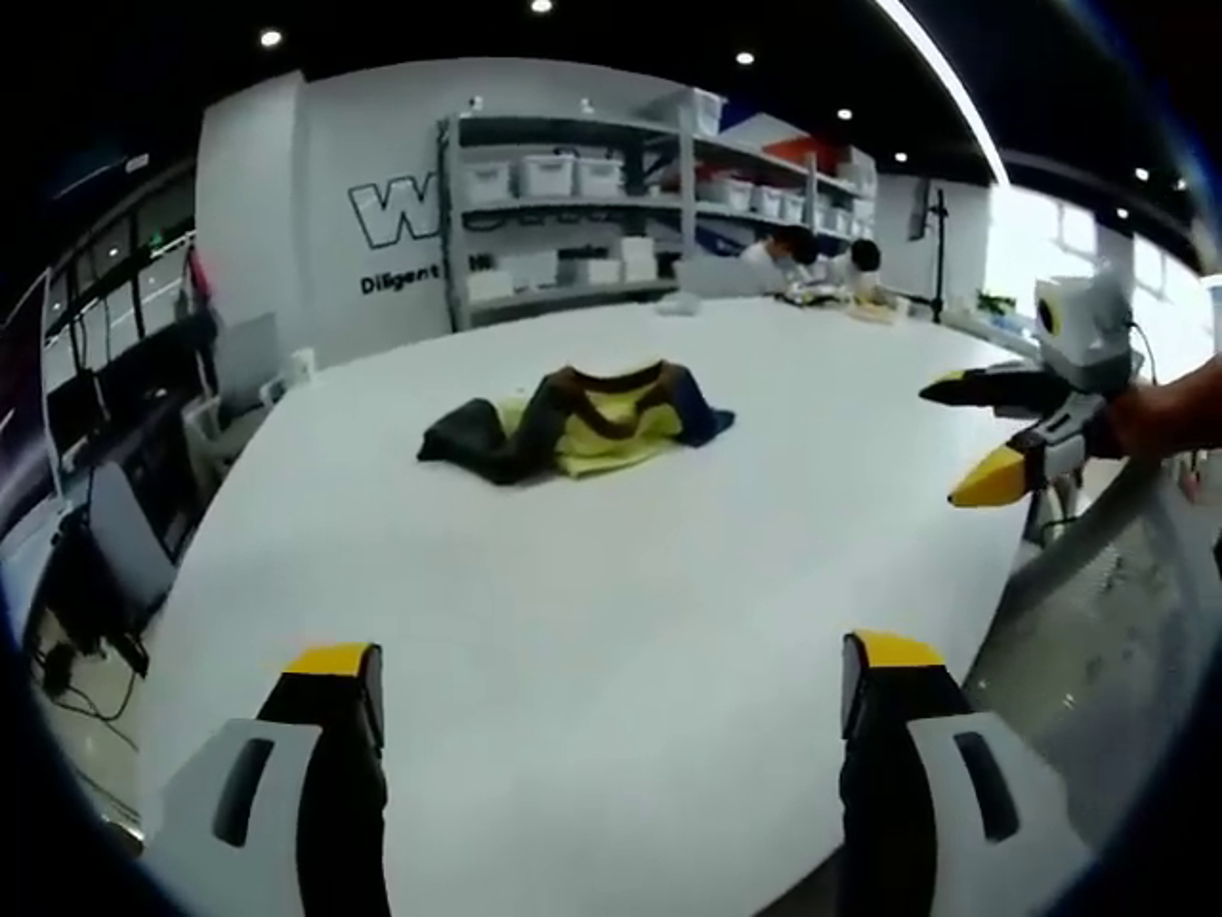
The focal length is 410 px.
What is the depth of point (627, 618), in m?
0.23
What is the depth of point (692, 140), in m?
2.08
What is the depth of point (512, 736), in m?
0.16
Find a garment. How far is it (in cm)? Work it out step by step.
Location: (583, 425)
Opposite edges: (561, 370), (583, 475)
Size in the image = √((583 − 561)² + (475 − 370)²) = 107 px
True size ≈ 9.9 cm
Depth = focal length × true size / size in the image = 410 × 9.9 / 107 = 37.9 cm
